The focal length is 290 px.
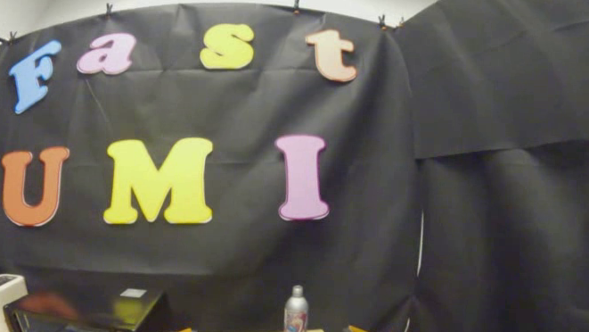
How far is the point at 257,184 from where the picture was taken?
930 millimetres

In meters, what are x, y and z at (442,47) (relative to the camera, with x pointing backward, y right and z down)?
(-0.868, 0.537, -0.515)

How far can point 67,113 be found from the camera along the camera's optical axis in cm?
79.5

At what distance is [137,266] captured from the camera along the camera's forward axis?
2.537ft

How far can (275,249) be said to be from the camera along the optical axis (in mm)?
896

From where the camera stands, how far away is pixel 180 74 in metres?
0.94

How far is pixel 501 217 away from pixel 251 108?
87.6 centimetres

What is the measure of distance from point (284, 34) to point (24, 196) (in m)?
1.22

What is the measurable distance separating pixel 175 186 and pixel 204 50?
1.922ft

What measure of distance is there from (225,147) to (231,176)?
4.40 inches

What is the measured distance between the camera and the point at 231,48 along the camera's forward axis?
3.282ft

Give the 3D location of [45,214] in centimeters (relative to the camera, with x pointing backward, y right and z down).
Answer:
(-71.1, -85.9, 13.9)

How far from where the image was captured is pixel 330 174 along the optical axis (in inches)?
38.53

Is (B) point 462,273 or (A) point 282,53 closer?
(B) point 462,273

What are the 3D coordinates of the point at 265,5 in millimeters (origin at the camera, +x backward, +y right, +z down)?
(-1067, -100, -802)

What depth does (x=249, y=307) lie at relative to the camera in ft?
2.75

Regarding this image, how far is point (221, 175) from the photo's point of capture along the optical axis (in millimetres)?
921

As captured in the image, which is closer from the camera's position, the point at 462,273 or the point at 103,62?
the point at 462,273

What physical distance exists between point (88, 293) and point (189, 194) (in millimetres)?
475

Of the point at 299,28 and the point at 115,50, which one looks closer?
the point at 115,50

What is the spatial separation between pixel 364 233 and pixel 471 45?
852 millimetres
